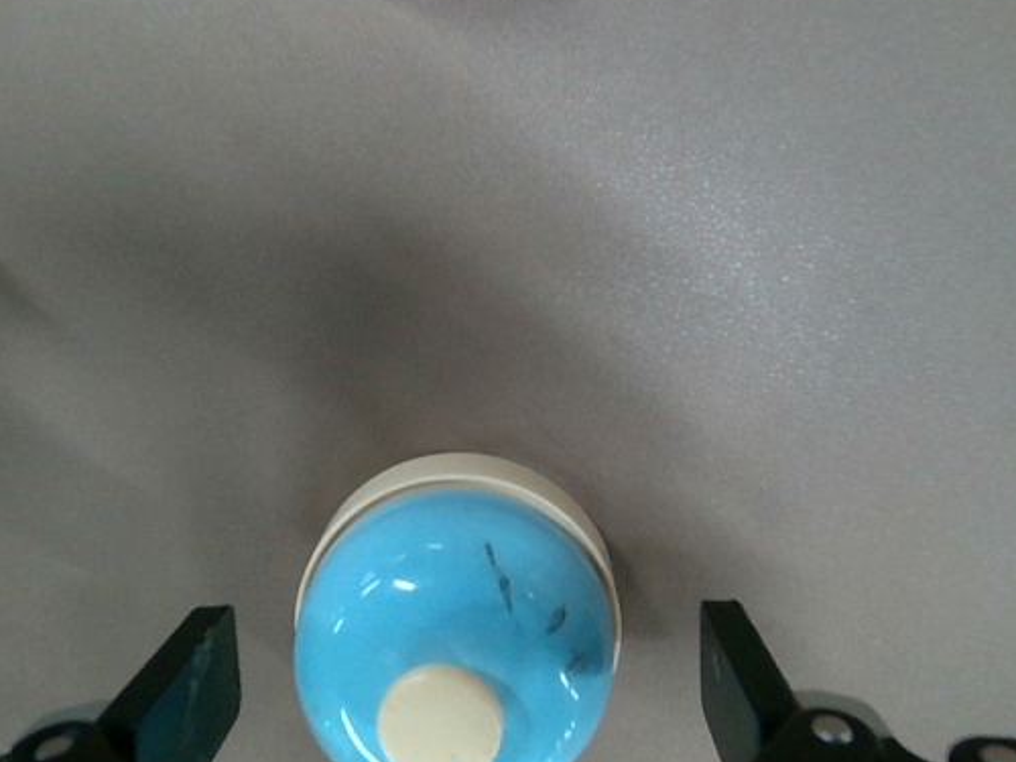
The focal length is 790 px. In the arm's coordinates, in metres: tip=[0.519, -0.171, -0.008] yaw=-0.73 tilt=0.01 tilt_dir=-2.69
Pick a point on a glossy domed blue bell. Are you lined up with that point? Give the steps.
Glossy domed blue bell: at (458, 643)
Spot straight below the gripper: (468, 616)
Offset right in the image ≈ 0.001 m
Offset up in the image ≈ 0.014 m (as if seen from straight overhead; perspective puts the point's pixel below the landing spot)
Image right, in the arm's axes = (cos(yaw), sin(yaw)) = (cos(-0.73), sin(-0.73)) = (0.745, -0.667)
Image up, in the arm's axes = (-sin(yaw), cos(yaw)) = (0.667, 0.745)
Move = offset right * image right + offset up * image up = 0.001 * (0.745, -0.667) + 0.014 * (0.667, 0.745) = (0.010, 0.010) m
New position = tip + move = (0.519, -0.171) + (0.010, 0.010) = (0.529, -0.161) m
Distance to move = sqrt(0.010^2 + 0.010^2) = 0.014 m
Lined up (within 0.02 m)? 0.014 < 0.02, so yes
